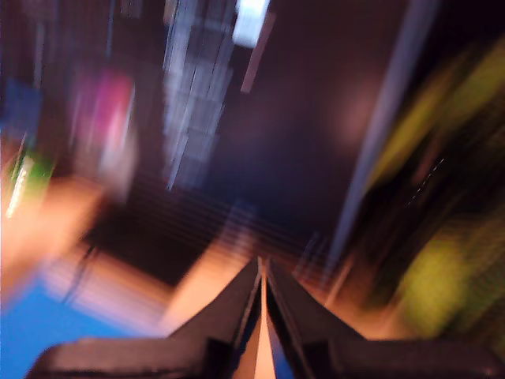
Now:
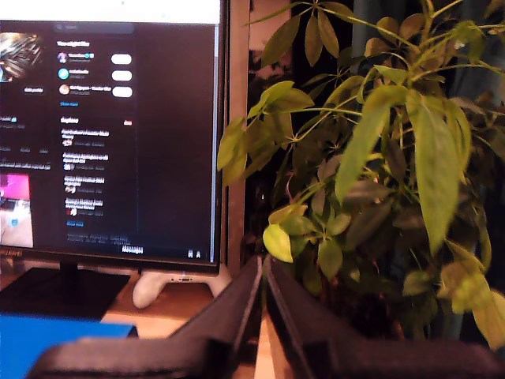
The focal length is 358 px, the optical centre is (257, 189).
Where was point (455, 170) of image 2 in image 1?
out of view
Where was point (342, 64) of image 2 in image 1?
out of view
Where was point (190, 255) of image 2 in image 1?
hidden
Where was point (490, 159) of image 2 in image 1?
out of view
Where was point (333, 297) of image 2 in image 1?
hidden
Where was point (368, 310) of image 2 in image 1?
out of view
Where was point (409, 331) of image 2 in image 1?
out of view
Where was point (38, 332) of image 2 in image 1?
hidden
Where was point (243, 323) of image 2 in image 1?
on the gripper
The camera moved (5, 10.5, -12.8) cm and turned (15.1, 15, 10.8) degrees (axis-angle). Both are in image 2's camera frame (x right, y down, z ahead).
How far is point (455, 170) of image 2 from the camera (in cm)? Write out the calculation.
In image 1: out of view, so can't triangulate
Depth by eye ≈ 19.9 cm
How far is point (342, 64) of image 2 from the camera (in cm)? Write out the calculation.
In image 1: out of view, so can't triangulate
Depth by eye ≈ 49.8 cm
